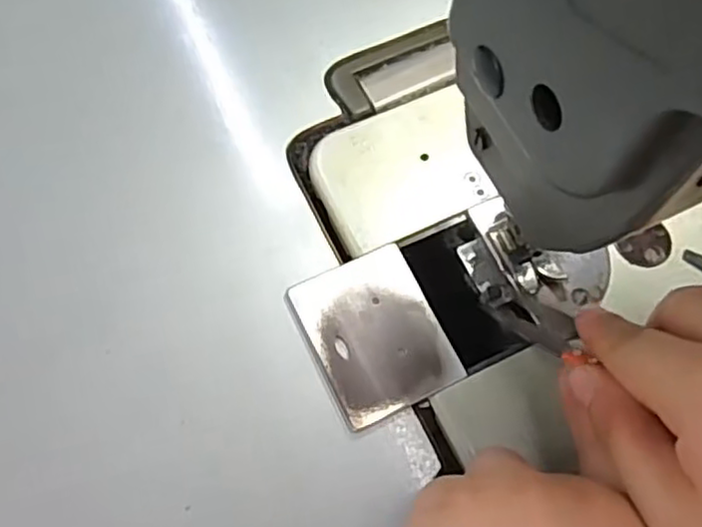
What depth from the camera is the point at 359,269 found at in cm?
28.2

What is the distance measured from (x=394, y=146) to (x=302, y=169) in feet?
0.139

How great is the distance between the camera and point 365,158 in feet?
0.999

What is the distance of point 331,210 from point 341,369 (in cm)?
7.1

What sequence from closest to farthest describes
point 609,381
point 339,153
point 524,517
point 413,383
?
1. point 524,517
2. point 609,381
3. point 413,383
4. point 339,153

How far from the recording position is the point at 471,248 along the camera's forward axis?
0.288 metres

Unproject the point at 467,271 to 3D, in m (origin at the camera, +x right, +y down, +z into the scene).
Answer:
(0.048, 0.004, 0.284)

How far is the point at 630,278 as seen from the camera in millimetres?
283

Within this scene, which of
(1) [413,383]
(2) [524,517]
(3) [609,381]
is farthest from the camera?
(1) [413,383]

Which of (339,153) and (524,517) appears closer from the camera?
(524,517)

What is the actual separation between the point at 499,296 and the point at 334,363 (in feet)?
0.239

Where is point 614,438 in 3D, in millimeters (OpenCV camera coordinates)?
(79, 53, 204)

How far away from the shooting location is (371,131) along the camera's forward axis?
309 mm

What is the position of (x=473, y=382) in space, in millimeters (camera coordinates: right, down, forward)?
(48, 46, 265)

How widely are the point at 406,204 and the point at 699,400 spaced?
0.498ft

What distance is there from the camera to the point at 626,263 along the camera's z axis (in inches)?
11.28

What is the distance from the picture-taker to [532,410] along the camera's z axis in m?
0.262

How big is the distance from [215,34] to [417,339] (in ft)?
3.897

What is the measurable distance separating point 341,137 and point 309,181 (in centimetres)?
2.6

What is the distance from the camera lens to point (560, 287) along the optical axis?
0.280 m

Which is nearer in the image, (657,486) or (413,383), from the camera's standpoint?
(657,486)

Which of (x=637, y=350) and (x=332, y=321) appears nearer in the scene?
(x=637, y=350)

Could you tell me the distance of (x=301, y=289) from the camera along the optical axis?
0.277 metres
